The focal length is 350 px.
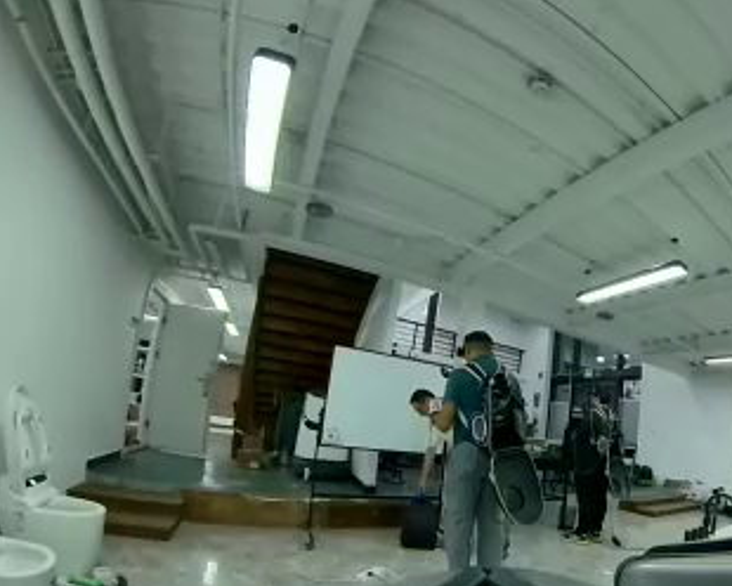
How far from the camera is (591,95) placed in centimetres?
156.9

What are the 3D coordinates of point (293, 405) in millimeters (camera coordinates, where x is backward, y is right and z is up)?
(-4006, -850, -1217)

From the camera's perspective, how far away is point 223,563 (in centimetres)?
179.5

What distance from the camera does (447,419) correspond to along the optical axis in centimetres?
173.9

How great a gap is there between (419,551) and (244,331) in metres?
3.721

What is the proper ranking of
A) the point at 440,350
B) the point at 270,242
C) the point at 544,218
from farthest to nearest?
the point at 440,350 → the point at 270,242 → the point at 544,218

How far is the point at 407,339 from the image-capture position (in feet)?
19.245

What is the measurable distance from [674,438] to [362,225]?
15.095 feet

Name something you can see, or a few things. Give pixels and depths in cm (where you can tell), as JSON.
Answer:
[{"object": "whiteboard", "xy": [364, 400], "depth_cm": 275.5}, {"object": "dark staircase", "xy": [301, 331], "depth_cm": 409.4}, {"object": "backpack", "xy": [501, 405]}]

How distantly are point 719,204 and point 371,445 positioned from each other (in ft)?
10.262

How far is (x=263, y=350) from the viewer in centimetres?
413.8

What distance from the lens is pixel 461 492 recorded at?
5.248 ft

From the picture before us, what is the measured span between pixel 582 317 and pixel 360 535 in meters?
3.192

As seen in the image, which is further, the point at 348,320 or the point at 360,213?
the point at 348,320

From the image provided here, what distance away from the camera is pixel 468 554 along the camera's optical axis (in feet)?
5.033

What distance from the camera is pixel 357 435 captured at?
2651 mm

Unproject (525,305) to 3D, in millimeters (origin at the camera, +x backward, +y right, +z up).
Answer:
(-3459, 1612, -76)
